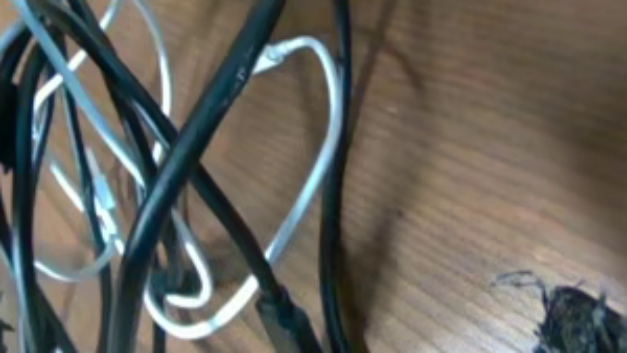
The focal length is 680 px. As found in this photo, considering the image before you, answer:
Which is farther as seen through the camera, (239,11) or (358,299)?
(239,11)

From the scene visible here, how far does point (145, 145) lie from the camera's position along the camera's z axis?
0.530ft

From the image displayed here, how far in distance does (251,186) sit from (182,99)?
54 mm

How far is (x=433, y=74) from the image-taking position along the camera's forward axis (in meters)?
0.19

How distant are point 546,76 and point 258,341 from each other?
0.378 feet

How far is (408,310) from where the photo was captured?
185 millimetres

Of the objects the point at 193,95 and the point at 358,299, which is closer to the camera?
the point at 358,299

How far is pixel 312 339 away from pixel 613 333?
0.11 metres

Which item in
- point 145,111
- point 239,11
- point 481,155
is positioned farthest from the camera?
point 239,11

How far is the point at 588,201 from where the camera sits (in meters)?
0.16

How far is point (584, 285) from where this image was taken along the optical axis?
6.28 inches

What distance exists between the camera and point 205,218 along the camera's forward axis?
239 millimetres

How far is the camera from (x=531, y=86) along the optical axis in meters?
0.17

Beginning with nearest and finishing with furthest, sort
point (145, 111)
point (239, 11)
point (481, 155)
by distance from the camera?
point (145, 111) < point (481, 155) < point (239, 11)

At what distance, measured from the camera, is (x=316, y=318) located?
20.2cm

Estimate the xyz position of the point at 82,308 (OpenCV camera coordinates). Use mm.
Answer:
(-95, 53, 275)

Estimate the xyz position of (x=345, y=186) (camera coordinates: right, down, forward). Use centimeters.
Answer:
(0.9, 0.3, 20.4)

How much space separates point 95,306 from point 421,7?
17.2cm

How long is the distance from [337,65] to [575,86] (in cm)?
7.2

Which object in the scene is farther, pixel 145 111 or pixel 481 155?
pixel 481 155

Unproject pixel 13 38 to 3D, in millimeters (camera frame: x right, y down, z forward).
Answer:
(-73, -33, 157)

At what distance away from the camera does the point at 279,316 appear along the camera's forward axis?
0.589 ft
